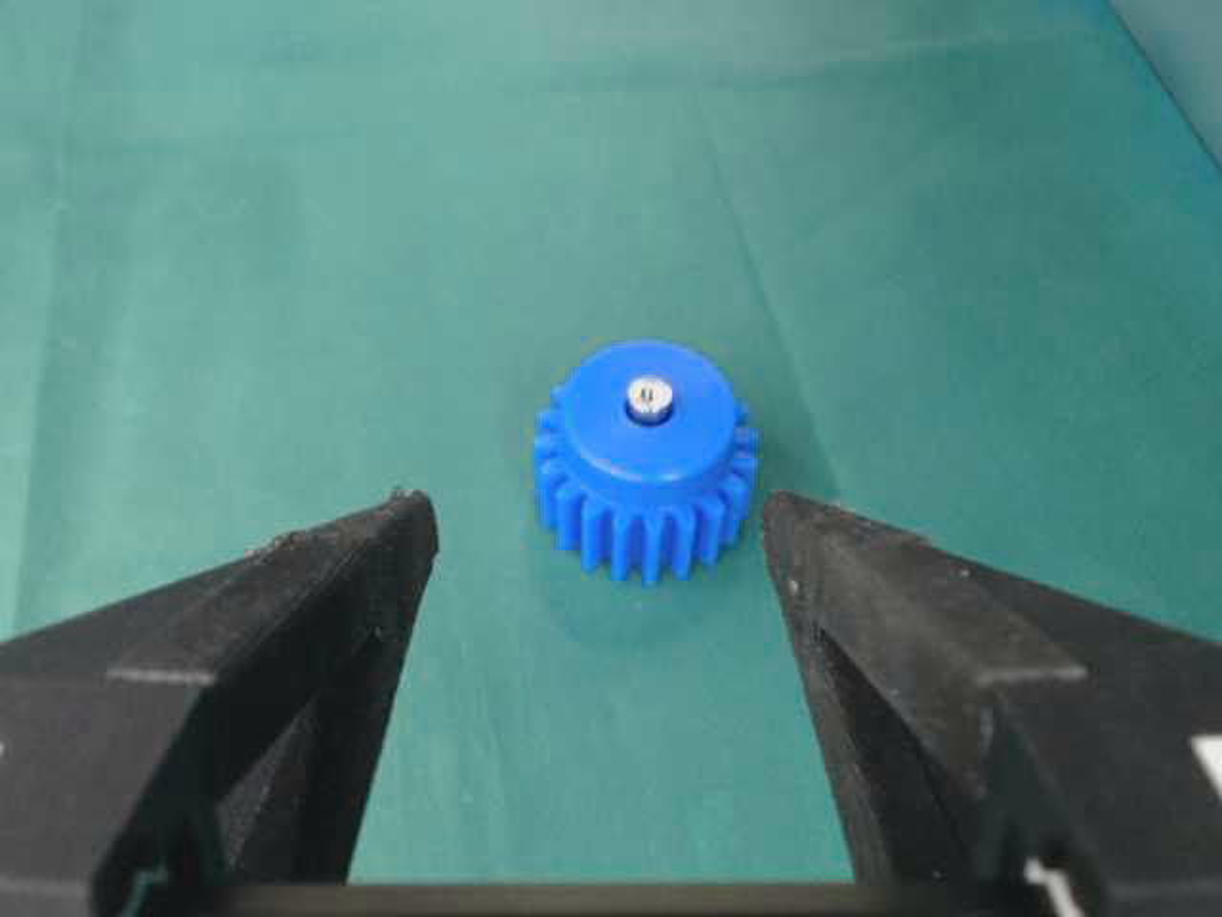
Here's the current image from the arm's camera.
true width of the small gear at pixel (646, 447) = 0.062 m.
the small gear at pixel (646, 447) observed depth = 0.334 m.
